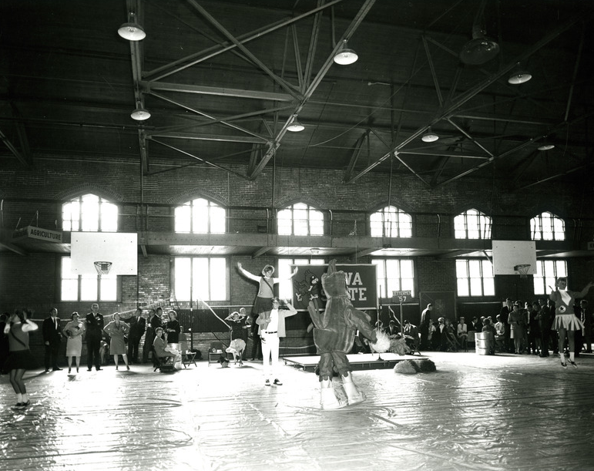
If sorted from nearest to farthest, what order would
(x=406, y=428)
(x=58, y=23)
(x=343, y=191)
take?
(x=406, y=428) → (x=58, y=23) → (x=343, y=191)

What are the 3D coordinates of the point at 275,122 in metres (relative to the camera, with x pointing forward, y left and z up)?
(13.68, 0.58, 3.04)

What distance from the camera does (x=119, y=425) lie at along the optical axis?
5.54m

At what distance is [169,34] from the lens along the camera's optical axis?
41.4 feet

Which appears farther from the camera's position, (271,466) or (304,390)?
(304,390)

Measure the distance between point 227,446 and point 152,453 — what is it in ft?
2.14

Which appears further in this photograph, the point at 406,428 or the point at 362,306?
the point at 362,306

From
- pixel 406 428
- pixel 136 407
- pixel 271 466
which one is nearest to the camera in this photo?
pixel 271 466

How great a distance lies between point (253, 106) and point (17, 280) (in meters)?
8.78

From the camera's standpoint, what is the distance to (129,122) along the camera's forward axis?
15.5 m

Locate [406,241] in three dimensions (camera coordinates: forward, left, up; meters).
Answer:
(16.24, -3.51, -0.20)

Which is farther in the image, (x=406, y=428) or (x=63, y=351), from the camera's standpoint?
(x=63, y=351)

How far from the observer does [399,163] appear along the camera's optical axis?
18.8 meters

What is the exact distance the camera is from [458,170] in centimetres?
1947

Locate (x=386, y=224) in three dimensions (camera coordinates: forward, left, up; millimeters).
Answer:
(18721, -3304, 398)

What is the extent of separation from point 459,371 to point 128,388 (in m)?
6.23

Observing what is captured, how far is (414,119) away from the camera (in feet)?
55.1

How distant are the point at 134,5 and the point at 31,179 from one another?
29.7ft

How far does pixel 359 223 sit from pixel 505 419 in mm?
13020

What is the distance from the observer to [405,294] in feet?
52.7

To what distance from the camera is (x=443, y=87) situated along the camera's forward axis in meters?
15.3

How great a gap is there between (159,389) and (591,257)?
725 inches

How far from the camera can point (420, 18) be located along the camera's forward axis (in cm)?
1273
